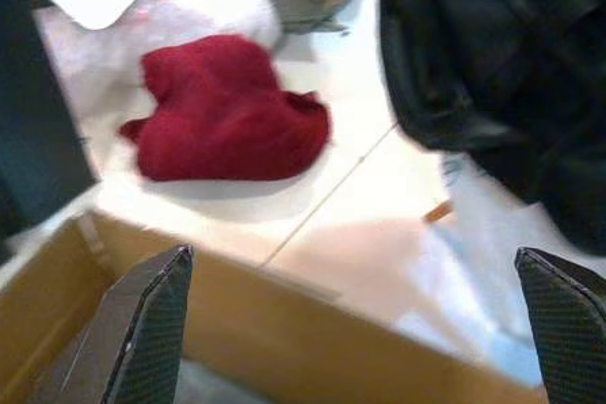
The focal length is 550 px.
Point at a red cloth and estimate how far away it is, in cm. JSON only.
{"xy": [224, 122], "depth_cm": 94.5}
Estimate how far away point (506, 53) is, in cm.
50.7
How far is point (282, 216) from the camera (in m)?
1.001
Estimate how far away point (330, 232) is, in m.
0.987
